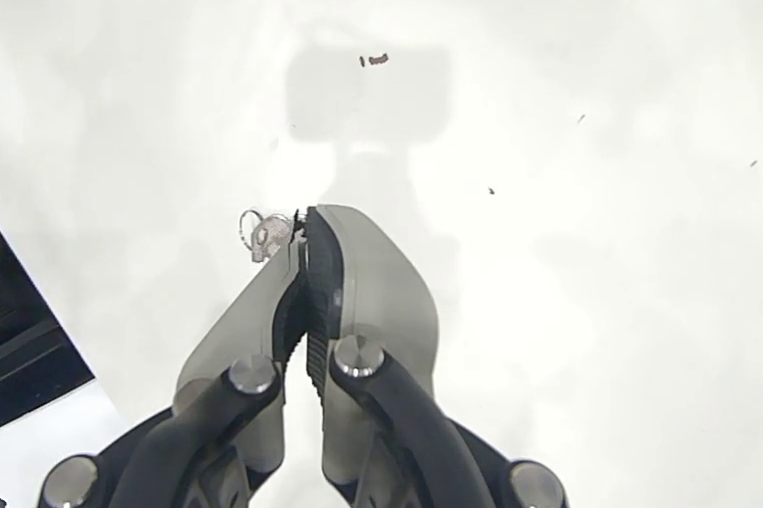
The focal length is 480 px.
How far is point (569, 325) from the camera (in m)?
0.23
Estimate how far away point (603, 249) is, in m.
0.22
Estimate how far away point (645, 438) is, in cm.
23.9
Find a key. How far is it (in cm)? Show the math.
Location: (259, 235)
Edge pixels: (243, 243), (289, 217)
Apparent size = √((289 - 243)² + (243 - 217)²) = 53 px
Actual size ≈ 2.7 cm
Distance = focal length × actual size / apparent size = 480 × 2.7 / 53 = 24.5 cm
